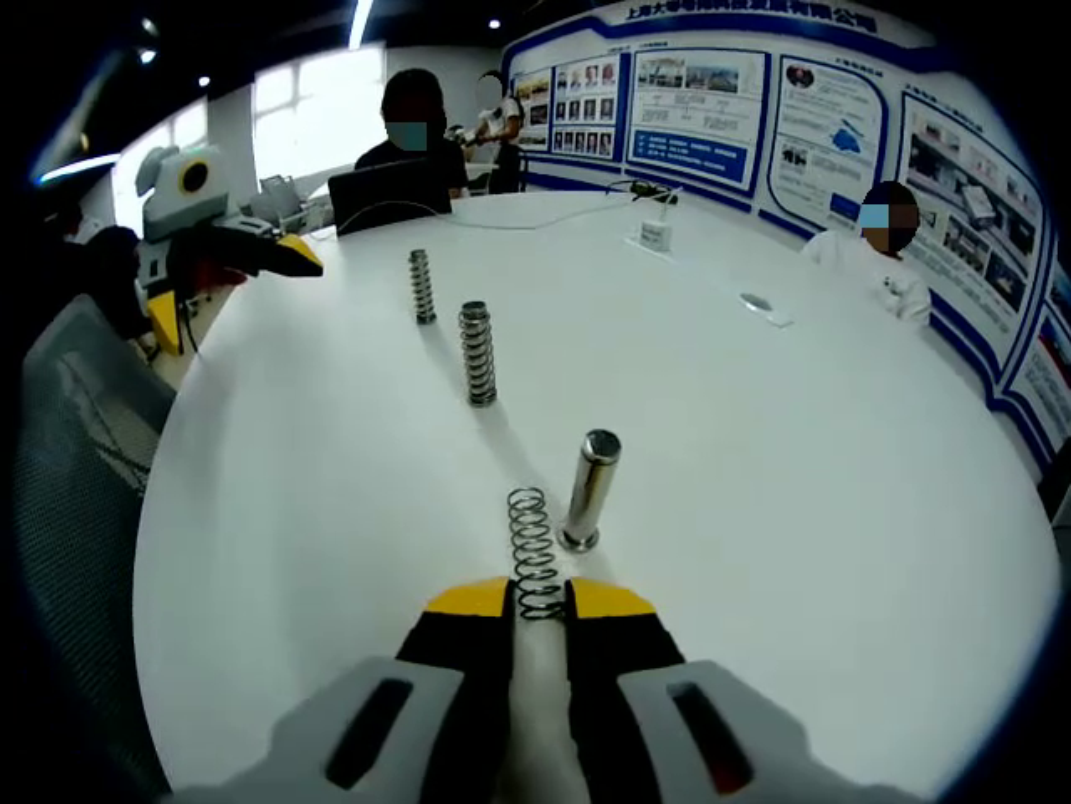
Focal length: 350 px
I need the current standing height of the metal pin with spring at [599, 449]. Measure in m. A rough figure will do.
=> 0.06 m
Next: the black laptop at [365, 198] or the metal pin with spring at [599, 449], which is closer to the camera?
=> the metal pin with spring
